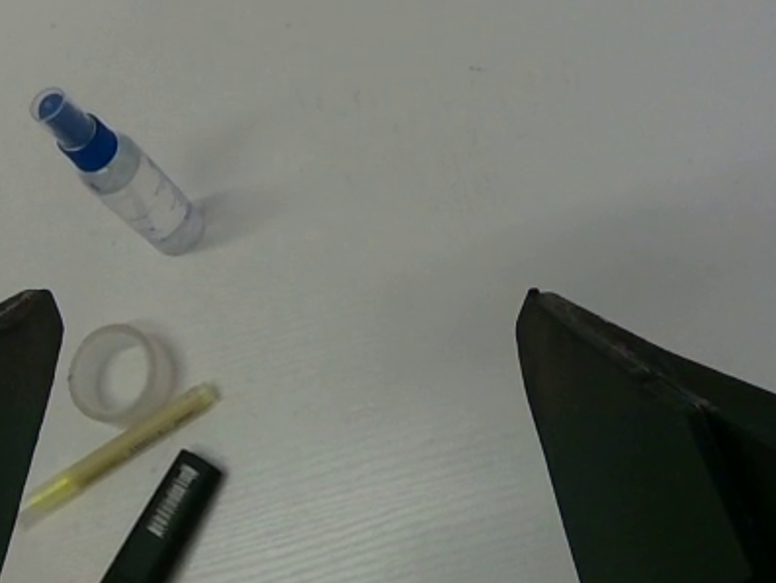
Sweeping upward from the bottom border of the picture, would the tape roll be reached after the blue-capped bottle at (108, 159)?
no
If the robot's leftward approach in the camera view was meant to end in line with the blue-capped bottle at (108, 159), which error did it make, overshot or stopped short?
stopped short
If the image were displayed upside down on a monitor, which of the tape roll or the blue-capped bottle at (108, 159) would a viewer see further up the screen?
the tape roll
